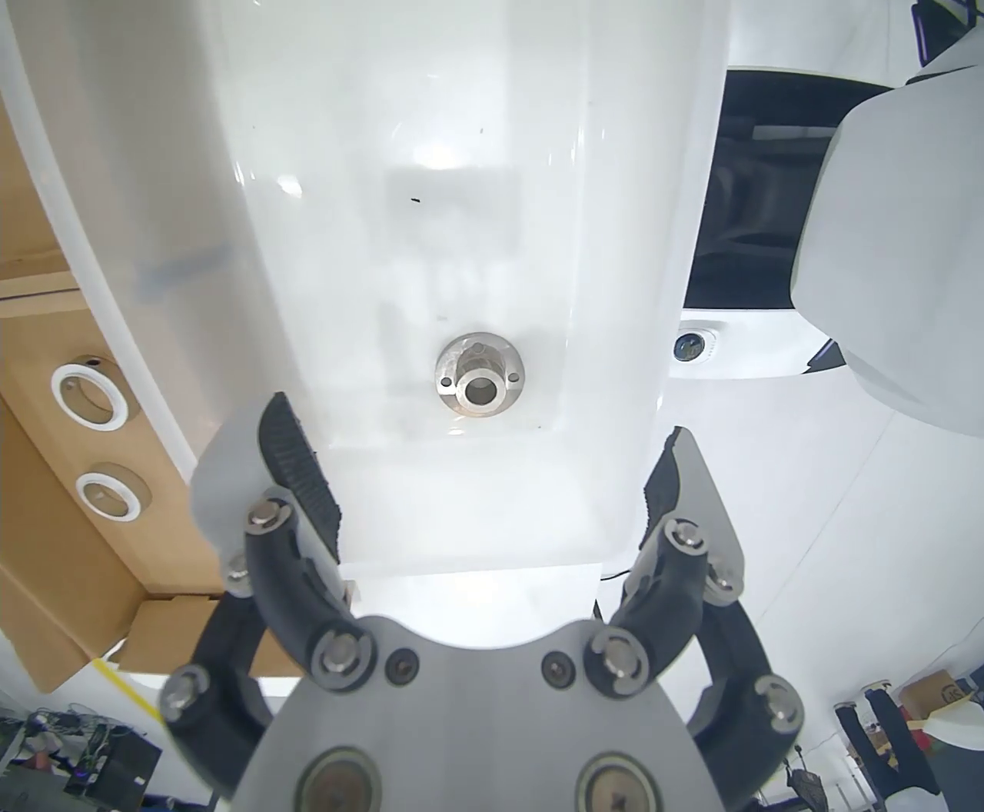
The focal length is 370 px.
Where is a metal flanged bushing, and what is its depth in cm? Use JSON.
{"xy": [480, 376], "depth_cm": 21.0}
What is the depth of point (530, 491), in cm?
29.1
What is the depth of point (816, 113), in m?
0.46
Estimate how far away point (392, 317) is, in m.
0.21
